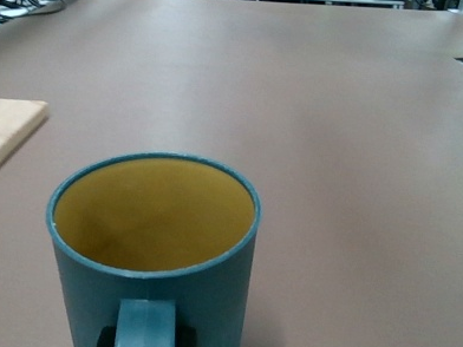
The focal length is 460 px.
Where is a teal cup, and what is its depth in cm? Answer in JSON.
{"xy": [152, 229], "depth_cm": 20.4}
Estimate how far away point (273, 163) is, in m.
0.454
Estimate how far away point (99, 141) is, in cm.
48.9
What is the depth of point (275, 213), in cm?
37.6
